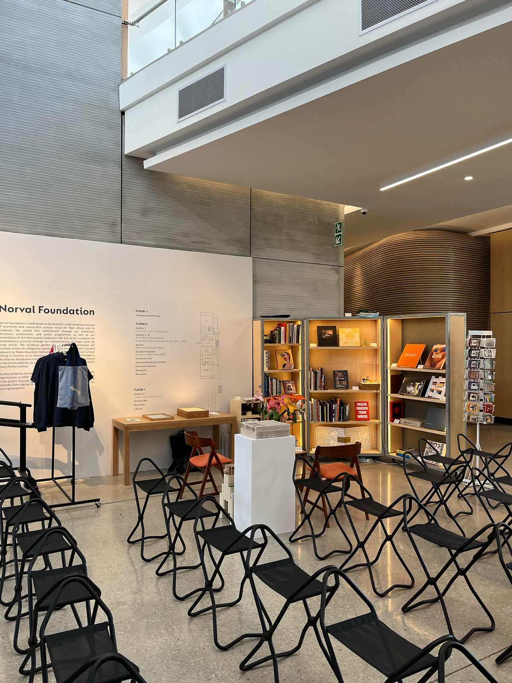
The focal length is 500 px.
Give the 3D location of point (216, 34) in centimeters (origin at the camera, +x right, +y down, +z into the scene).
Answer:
(-41, -316, 516)

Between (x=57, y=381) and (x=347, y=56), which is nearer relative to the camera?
(x=347, y=56)

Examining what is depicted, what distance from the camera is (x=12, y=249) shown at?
231 inches

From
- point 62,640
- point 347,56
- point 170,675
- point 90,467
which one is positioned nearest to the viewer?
point 62,640

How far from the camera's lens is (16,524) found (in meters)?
2.96

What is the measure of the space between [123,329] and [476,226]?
8.45m

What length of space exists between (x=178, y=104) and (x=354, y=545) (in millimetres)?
4975

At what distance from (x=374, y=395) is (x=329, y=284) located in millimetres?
2051

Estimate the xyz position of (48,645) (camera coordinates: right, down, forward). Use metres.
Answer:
(-0.85, 1.24, 2.05)

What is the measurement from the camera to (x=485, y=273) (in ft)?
38.7

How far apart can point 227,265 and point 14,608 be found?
206 inches

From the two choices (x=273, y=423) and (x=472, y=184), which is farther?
(x=472, y=184)

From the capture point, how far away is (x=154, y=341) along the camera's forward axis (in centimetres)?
682

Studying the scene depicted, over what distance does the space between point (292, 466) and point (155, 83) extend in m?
4.72

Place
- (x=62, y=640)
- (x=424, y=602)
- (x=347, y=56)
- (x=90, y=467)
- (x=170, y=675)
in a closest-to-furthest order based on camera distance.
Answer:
(x=62, y=640)
(x=170, y=675)
(x=424, y=602)
(x=347, y=56)
(x=90, y=467)

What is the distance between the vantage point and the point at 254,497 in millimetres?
4277

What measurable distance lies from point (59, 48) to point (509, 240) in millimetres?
9722

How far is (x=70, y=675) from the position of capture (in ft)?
6.08

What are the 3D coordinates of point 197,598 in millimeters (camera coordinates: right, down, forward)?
(-386, 1687, 3297)

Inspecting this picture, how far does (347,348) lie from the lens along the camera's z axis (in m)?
7.70

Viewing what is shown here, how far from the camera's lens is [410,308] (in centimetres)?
1139

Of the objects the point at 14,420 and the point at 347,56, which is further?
the point at 14,420

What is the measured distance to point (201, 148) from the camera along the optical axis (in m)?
5.83
